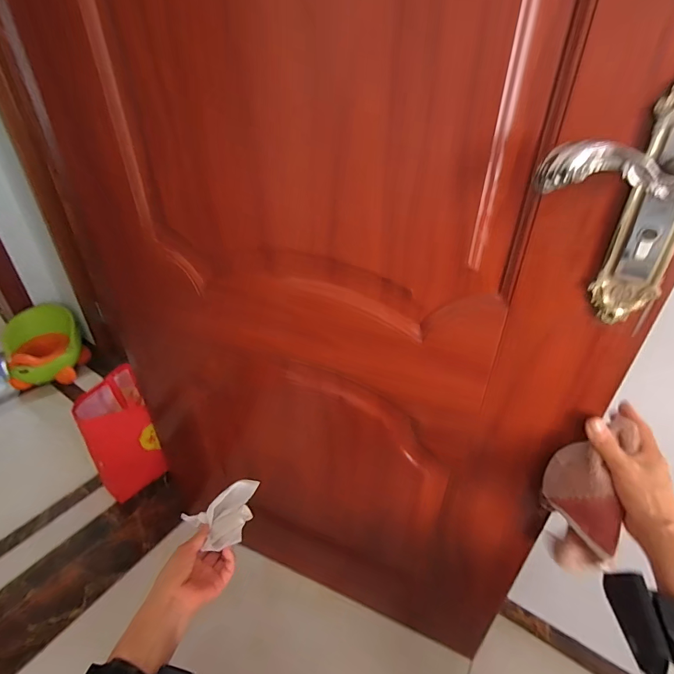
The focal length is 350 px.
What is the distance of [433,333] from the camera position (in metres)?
0.448

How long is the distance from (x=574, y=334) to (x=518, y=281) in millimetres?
80

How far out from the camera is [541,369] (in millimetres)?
406

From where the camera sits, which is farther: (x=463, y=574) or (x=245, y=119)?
(x=463, y=574)

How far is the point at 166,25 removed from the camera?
0.383 metres

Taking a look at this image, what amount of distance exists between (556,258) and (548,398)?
0.559 ft

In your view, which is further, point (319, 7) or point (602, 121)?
point (319, 7)

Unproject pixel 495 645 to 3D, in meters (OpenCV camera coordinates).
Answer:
(0.339, 0.660, 0.759)

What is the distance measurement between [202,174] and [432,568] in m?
0.765

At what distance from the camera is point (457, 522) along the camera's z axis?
58.0 centimetres

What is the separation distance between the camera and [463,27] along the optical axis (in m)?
0.296

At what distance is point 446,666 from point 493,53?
104.0cm

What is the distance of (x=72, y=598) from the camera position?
832mm

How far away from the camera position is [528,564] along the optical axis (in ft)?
2.552

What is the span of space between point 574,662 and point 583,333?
2.533 ft

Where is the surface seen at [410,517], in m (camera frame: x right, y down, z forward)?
(0.129, 0.315, 0.619)

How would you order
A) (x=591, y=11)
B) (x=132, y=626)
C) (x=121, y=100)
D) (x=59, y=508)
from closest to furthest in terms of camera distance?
1. (x=591, y=11)
2. (x=132, y=626)
3. (x=121, y=100)
4. (x=59, y=508)

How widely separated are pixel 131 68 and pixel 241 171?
0.177m

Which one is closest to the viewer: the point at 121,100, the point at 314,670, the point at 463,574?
the point at 121,100

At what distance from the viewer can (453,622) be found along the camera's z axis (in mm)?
701

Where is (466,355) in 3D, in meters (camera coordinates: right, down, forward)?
(0.164, 0.024, 0.448)

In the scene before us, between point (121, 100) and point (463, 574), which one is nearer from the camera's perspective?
point (121, 100)

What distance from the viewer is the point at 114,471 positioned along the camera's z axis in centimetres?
99.1
